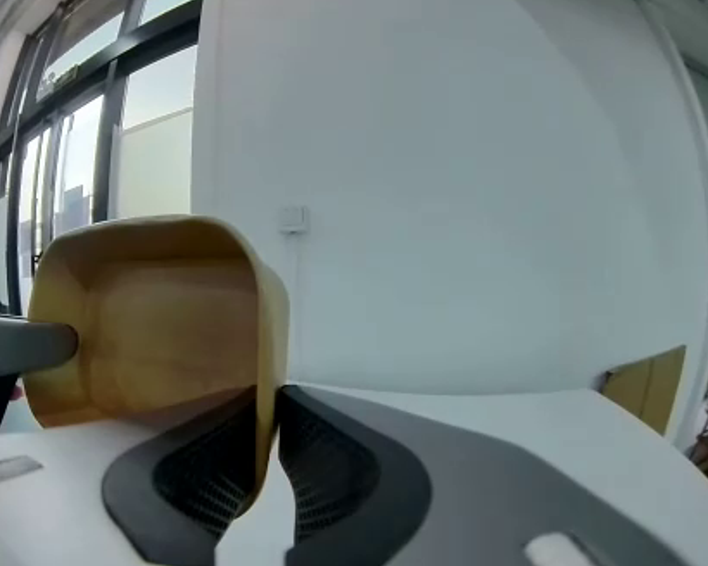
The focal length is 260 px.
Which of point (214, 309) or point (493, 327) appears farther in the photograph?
point (493, 327)

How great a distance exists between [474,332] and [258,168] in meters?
0.814

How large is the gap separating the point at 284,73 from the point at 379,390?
3.380 ft

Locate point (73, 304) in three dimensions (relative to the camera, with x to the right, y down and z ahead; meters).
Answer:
(-0.178, 0.019, 0.108)

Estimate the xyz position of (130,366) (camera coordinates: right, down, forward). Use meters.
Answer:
(-0.133, 0.056, 0.120)

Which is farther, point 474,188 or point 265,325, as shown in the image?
point 474,188

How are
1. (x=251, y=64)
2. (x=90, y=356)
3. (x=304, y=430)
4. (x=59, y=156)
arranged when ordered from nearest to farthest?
(x=304, y=430) → (x=90, y=356) → (x=251, y=64) → (x=59, y=156)

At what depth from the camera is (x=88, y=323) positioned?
0.377 feet

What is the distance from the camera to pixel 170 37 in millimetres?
901

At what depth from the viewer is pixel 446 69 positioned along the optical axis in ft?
2.237

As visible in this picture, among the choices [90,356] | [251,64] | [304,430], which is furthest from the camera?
[251,64]

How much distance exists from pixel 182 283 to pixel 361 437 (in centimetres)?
11.6

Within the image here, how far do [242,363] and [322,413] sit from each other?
0.202 feet

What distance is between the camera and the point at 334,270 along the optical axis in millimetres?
762

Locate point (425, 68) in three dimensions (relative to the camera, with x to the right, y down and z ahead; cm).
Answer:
(26.2, -65.2, 68.3)

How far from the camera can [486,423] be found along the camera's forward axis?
554 mm

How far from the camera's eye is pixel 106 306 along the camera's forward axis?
0.386 ft

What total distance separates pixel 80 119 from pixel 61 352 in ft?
7.672

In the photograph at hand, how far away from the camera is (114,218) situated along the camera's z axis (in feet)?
3.570

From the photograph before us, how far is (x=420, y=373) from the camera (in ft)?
2.561

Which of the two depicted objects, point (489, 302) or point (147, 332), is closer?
point (147, 332)

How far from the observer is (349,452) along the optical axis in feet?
0.234

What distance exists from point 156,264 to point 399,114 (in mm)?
803
